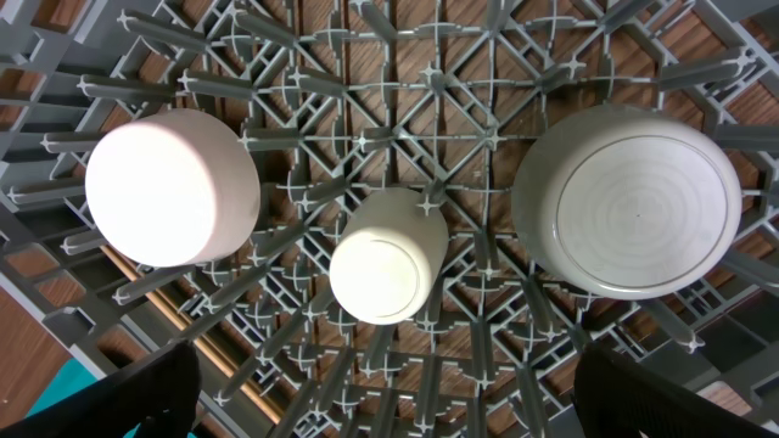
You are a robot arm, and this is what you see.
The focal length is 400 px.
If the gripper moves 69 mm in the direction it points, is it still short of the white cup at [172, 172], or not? yes
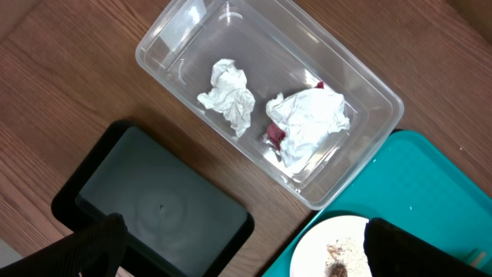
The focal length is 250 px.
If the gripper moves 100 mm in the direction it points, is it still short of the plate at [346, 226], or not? yes
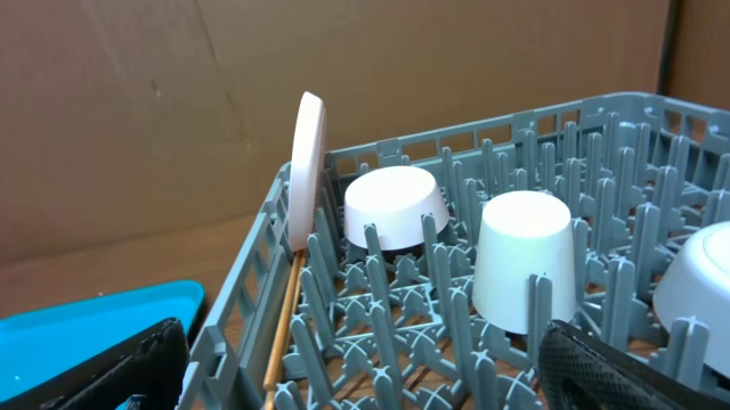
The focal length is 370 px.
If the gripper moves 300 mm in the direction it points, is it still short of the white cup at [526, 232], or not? no
